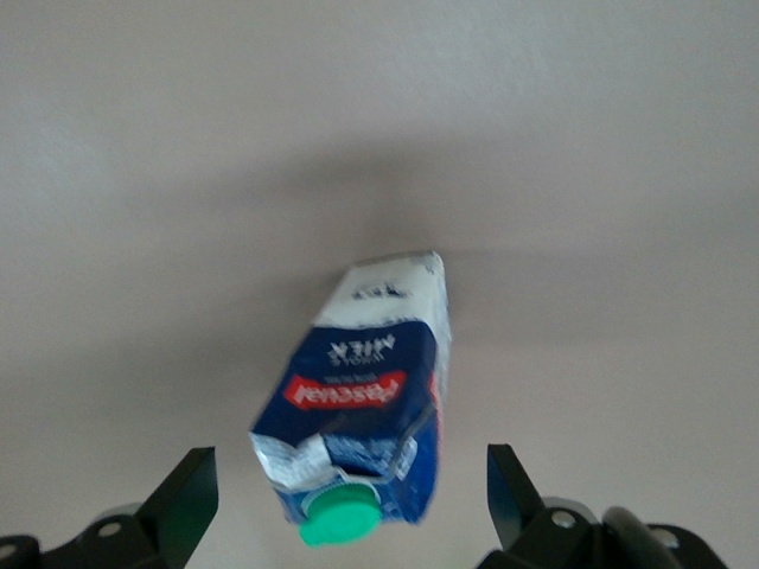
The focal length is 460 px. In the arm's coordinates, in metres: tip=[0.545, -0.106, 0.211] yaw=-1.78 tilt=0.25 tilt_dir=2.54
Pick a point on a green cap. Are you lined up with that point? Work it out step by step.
Green cap: at (344, 515)
Where the gripper would land: (372, 358)
Gap right in the picture ≈ -0.007 m
Gap up in the picture ≈ -0.047 m
Picture right, in the arm's axes = (cos(yaw), sin(yaw)) = (cos(-1.78), sin(-1.78)) = (-0.208, -0.978)
Picture up, in the arm's axes = (-sin(yaw), cos(yaw)) = (0.978, -0.208)
Move = gap right * picture right + gap up * picture up = -0.007 * (-0.208, -0.978) + (-0.047) * (0.978, -0.208) = (-0.045, 0.017) m
Goal = tip + move = (0.545, -0.106) + (-0.045, 0.017) = (0.500, -0.089) m
Length of the move = sqrt((-0.045)^2 + 0.017^2) = 0.048 m
Lined up (within 0.02 m)? 0.048 >= 0.02, so no
